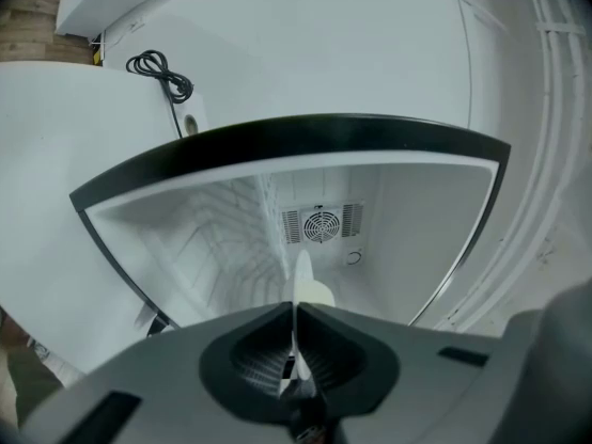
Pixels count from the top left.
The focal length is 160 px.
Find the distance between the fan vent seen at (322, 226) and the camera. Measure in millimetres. 350 mm
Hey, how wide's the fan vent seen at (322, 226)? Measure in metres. 0.080 m
